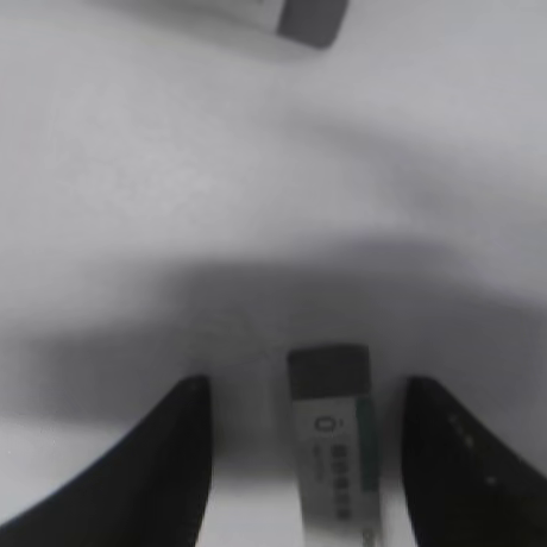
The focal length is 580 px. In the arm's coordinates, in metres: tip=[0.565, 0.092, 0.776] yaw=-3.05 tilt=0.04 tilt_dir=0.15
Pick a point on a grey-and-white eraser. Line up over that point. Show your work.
Grey-and-white eraser: pixel (334, 470)
Where the gripper would land: (304, 418)
Gap right in the image ≈ 0.006 m
Gap up in the image ≈ -0.006 m
Image right, in the arm's axes = (cos(yaw), sin(yaw)) = (cos(-3.05), sin(-3.05)) = (-0.996, -0.091)
Image up, in the arm's axes = (-sin(yaw), cos(yaw)) = (0.091, -0.996)
Move = gap right × image right + gap up × image up = 0.006 × (-0.996, -0.091) + (-0.006) × (0.091, -0.996) = (-0.007, 0.005) m
Goal = tip + move = (0.565, 0.092) + (-0.007, 0.005) = (0.558, 0.097) m
Length of the move = √((-0.007)² + 0.005²) = 0.009 m
Lined up before moving (within 0.02 m)? 0.009 < 0.02, so yes
